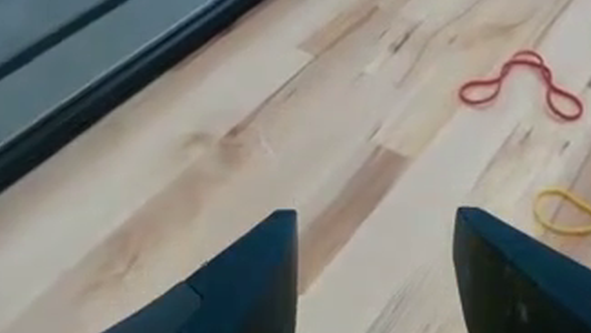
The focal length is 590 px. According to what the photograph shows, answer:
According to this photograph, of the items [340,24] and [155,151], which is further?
[340,24]

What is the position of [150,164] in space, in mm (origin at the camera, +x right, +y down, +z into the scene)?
(-106, -2, 440)

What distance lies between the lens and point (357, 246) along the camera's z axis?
0.38 meters

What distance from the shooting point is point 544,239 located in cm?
36.5

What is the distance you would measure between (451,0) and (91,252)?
0.38 meters

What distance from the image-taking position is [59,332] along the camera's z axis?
35.8 cm

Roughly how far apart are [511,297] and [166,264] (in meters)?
0.32

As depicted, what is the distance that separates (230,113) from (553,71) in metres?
0.26

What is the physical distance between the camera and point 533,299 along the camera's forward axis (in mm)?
75

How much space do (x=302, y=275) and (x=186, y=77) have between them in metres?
0.22

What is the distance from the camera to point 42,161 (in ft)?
1.48

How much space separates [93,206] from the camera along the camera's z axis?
419 millimetres

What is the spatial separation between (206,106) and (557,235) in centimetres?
27.7

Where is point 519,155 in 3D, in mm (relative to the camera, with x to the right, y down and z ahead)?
(160, -8, 411)

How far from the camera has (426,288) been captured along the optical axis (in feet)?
1.15

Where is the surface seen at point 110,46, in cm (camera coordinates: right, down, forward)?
(-61.8, -40.3, 198.5)

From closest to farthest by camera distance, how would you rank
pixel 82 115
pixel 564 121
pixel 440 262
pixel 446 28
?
pixel 440 262, pixel 564 121, pixel 82 115, pixel 446 28

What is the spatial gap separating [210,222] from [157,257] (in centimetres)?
4.0

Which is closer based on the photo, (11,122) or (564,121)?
(564,121)

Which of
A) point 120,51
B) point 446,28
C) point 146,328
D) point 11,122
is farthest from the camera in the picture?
point 120,51

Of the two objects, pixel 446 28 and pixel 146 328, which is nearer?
pixel 146 328

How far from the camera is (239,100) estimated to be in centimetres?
47.7

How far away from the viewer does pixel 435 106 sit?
17.78 inches
